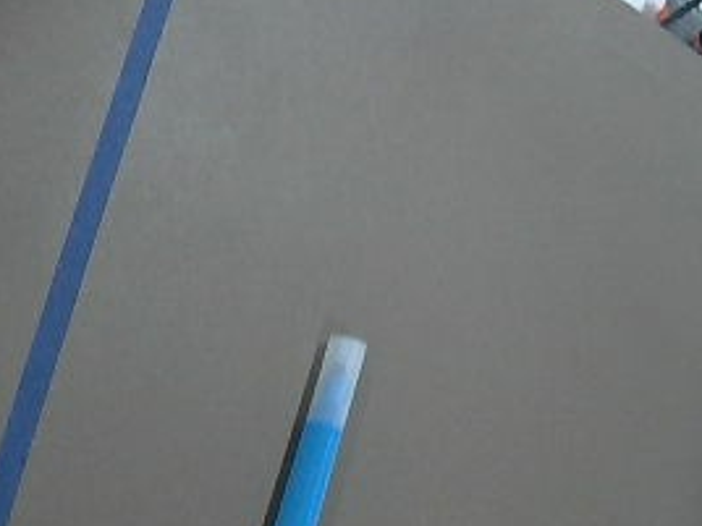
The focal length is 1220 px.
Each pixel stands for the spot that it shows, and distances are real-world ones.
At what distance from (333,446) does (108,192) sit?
0.414 feet

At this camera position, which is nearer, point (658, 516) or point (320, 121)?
point (320, 121)

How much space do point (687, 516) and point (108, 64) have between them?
343 millimetres

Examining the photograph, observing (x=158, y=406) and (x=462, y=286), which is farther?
(x=462, y=286)

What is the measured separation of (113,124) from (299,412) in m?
0.129

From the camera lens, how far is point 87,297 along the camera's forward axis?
1.411 feet

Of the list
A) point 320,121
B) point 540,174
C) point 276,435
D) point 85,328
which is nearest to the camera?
point 85,328

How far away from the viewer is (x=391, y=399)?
19.49 inches

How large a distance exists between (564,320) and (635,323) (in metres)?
0.047

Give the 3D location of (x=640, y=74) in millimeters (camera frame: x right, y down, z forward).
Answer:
(148, -96, 615)

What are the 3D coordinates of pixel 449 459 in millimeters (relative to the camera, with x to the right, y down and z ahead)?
(41, 82, 506)

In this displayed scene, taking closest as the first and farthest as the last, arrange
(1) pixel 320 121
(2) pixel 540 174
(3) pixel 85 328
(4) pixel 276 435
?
(3) pixel 85 328 < (4) pixel 276 435 < (1) pixel 320 121 < (2) pixel 540 174

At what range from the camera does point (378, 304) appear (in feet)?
1.637

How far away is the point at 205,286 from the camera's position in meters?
0.457

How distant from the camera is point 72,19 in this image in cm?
44.5

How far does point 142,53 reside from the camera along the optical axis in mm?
459

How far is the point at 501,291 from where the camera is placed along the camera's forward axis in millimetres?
538

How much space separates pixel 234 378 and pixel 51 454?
0.075 m

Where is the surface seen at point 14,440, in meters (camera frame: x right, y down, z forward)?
(-0.111, 0.059, 0.407)

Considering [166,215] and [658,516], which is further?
[658,516]

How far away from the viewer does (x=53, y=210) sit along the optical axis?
1.406 ft

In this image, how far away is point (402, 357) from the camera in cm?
50.1

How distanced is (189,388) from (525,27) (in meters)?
0.247
